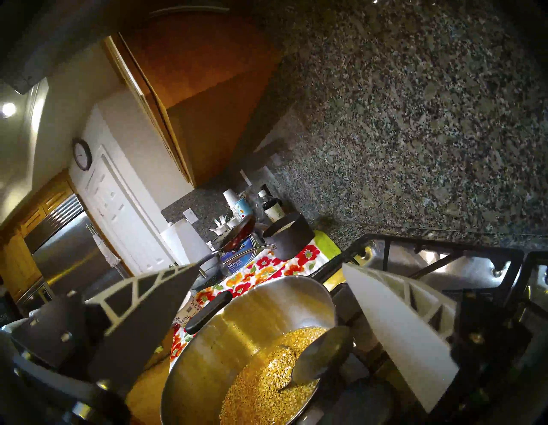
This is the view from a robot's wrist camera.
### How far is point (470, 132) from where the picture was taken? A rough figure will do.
22 cm.

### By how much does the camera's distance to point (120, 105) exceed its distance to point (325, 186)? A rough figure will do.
85 cm.

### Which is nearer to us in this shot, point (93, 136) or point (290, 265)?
Point (290, 265).

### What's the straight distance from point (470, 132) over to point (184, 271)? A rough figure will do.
35 cm.

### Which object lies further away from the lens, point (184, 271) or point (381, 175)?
Point (381, 175).

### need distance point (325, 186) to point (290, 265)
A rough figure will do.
25 cm.

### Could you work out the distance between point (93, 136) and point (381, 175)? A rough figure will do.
215 cm.

